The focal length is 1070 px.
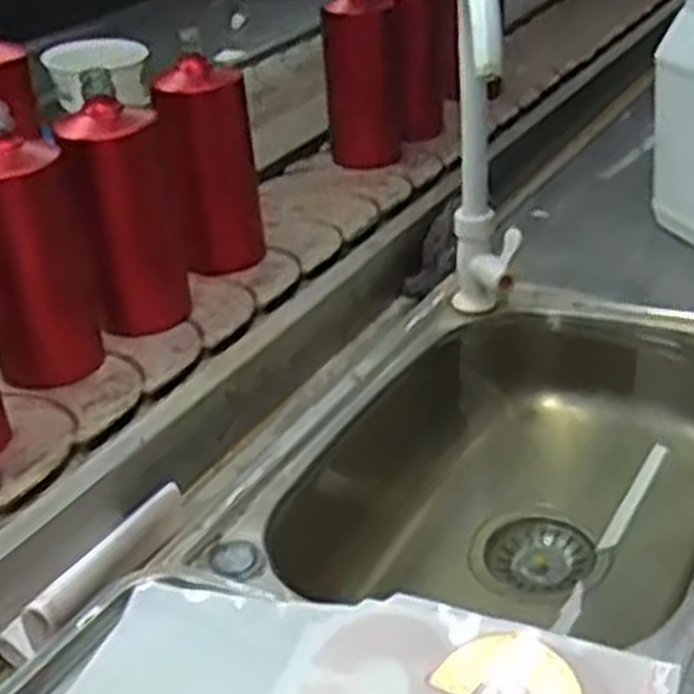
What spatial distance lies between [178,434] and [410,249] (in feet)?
1.240

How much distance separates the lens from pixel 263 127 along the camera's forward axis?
1448 mm

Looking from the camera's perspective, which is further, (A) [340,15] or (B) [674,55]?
(A) [340,15]

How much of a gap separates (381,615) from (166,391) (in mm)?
308

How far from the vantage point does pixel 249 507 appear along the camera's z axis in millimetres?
727

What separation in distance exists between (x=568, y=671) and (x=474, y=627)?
5.9 centimetres

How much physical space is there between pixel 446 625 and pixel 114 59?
1.234m

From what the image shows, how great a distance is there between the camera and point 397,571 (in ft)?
3.970

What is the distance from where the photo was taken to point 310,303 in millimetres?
909

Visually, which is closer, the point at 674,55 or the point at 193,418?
the point at 193,418

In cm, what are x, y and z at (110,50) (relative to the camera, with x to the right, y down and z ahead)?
(-34.2, -43.0, 160.5)

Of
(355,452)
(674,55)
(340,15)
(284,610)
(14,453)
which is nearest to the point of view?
(284,610)

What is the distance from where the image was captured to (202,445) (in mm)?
810

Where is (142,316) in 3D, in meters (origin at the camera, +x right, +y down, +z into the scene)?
(-0.175, -0.025, 0.935)

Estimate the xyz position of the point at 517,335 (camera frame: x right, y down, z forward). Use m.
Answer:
(0.152, -0.010, 0.946)

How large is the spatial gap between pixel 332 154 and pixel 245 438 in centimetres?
51.7

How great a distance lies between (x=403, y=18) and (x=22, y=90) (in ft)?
1.486

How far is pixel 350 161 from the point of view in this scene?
1262 millimetres

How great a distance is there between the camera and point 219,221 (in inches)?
39.51

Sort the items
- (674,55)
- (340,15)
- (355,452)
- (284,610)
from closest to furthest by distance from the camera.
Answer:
1. (284,610)
2. (674,55)
3. (340,15)
4. (355,452)

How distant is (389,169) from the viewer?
125.3cm

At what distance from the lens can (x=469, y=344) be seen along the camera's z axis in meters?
0.965

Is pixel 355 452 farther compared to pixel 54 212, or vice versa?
pixel 355 452
